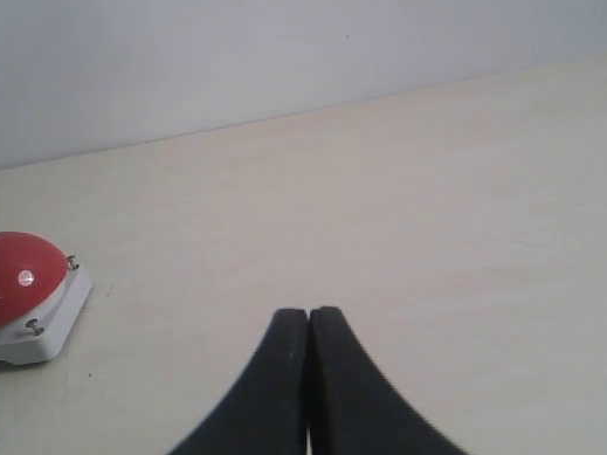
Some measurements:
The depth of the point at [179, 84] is 65.6 centimeters.
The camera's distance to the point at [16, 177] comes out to 67.0 centimeters.
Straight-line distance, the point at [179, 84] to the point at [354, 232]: 31.6 centimeters.
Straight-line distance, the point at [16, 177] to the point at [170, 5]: 26.9 centimeters.
